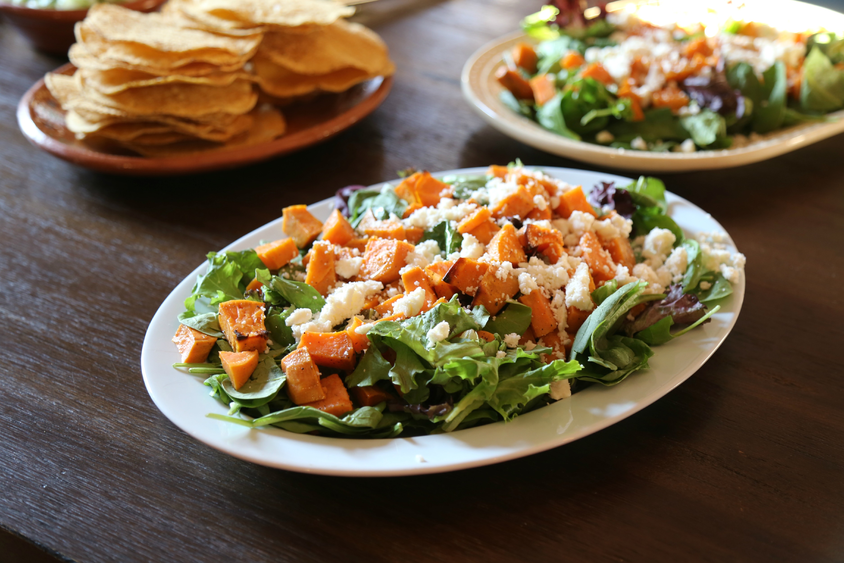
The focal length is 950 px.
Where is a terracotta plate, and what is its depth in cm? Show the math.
Pixel: (114, 162)
Edge pixels: (30, 142), (380, 104)
Size in pixels = √((380 − 30)² + (142 − 104)²) = 352 px
True size ≈ 29.1 cm
Distance from the camera = focal length × true size ÷ size in pixels = 950 × 29.1 ÷ 352 = 78.5 cm
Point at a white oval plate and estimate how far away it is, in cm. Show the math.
Pixel: (441, 446)
Edge pixels: (166, 413), (719, 345)
Size in pixels = √((719 − 166)² + (413 − 345)²) = 557 px
True size ≈ 27.6 cm
Distance from the camera = focal length × true size ÷ size in pixels = 950 × 27.6 ÷ 557 = 47.1 cm
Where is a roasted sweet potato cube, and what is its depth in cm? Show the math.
Pixel: (330, 349)
Edge pixels: (301, 338), (354, 358)
Size in pixels = √((354 − 301)² + (358 − 338)²) = 57 px
True size ≈ 2.9 cm
Distance from the camera = focal length × true size ÷ size in pixels = 950 × 2.9 ÷ 57 = 48.3 cm
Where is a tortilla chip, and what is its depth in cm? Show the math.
Pixel: (178, 99)
Edge pixels: (82, 92), (256, 99)
Size in pixels = √((256 − 82)² + (99 − 92)²) = 174 px
True size ≈ 13.7 cm
Distance from the camera = focal length × true size ÷ size in pixels = 950 × 13.7 ÷ 174 = 74.8 cm
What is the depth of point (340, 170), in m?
0.789
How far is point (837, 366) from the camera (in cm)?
56.1
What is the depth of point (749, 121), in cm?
78.2
